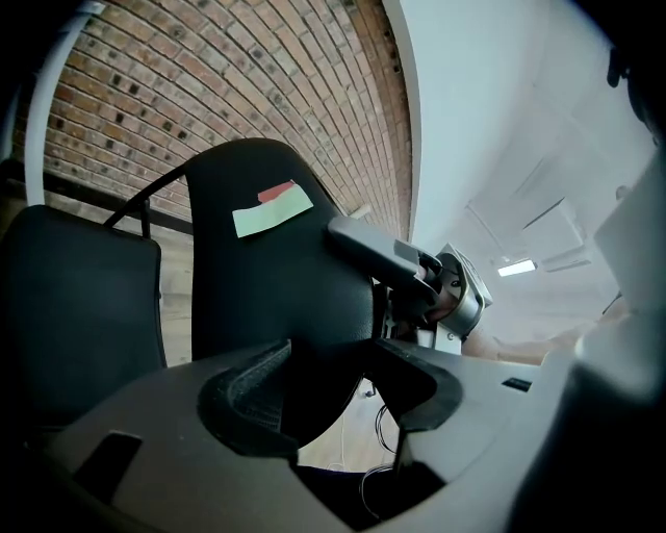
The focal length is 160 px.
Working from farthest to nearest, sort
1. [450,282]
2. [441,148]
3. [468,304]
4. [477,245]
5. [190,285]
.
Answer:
1. [477,245]
2. [441,148]
3. [190,285]
4. [450,282]
5. [468,304]

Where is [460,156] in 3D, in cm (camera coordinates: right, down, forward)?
(113.2, -93.5, 98.3)

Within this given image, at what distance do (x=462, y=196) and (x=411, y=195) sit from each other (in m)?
1.18

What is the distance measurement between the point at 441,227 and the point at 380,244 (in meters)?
3.33

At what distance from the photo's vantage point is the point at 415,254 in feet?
0.36

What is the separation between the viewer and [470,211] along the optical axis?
2252 mm

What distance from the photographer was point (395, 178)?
1.16 metres

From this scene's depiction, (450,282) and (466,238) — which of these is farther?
(466,238)

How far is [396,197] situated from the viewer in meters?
1.41

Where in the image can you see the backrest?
(281, 302)

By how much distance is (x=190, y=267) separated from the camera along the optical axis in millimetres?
649

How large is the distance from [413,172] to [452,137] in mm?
395

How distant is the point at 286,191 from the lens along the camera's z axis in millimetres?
150

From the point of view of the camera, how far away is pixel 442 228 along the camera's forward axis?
2.69 metres

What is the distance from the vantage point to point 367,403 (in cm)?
124.3

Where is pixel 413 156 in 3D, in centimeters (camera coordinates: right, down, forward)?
(59.1, -76.4, 92.2)

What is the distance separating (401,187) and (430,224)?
121.2 cm

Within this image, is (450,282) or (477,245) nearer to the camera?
(450,282)
